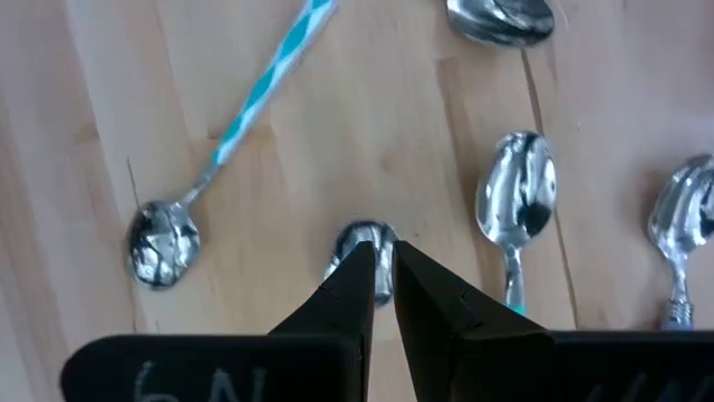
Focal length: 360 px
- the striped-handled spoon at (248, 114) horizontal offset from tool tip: 64 mm left
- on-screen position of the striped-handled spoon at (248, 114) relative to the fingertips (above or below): above
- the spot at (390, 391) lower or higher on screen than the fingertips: lower
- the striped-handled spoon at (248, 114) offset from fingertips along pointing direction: 85 mm
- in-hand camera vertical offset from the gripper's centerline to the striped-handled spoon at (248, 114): 32 mm up
